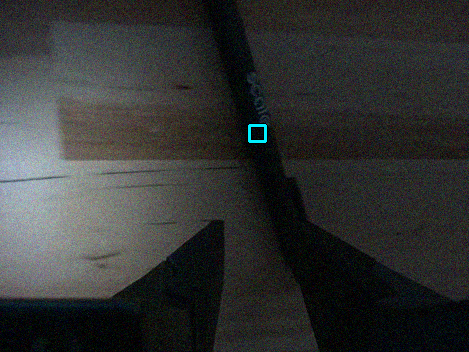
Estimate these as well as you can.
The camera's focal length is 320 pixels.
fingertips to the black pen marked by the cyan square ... 35 mm
